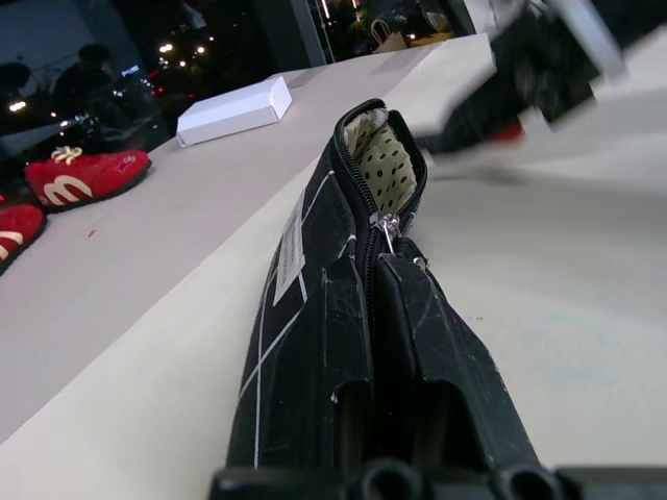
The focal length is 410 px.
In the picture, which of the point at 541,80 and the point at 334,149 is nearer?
the point at 334,149

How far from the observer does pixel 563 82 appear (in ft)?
0.683

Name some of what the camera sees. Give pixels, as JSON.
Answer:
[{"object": "pouch", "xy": [312, 311]}]

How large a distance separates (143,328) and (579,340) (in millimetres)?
269

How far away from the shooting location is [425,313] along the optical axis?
0.069 meters

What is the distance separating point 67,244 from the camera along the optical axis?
0.484 meters

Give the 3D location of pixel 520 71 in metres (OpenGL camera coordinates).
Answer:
(0.101, 0.097, -0.216)

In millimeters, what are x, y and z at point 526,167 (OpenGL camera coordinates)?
(142, 62, -293)

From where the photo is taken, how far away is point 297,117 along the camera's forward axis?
1.975 ft

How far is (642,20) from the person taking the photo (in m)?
0.184

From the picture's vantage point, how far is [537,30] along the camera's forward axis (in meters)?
0.199

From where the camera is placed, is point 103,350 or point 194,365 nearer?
point 194,365

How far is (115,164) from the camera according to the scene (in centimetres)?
57.0

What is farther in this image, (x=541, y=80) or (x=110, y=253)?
(x=110, y=253)

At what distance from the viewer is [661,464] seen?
5.43 inches

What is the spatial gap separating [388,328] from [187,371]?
20.4cm

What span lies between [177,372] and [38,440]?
88 millimetres

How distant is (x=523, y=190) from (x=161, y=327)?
266 mm
